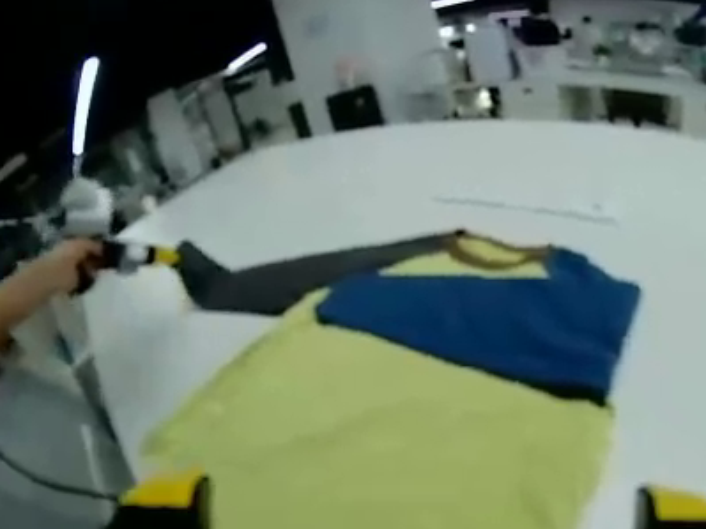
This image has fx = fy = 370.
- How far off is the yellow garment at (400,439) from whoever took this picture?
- 23.9 cm.
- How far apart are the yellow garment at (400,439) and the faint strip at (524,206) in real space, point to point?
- 38.9 cm.
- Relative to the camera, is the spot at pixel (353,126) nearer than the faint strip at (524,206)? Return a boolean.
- False
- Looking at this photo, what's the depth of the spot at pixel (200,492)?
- 9.0 cm.
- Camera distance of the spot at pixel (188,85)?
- 522.9 cm.
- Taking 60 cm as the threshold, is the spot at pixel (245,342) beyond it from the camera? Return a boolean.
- False
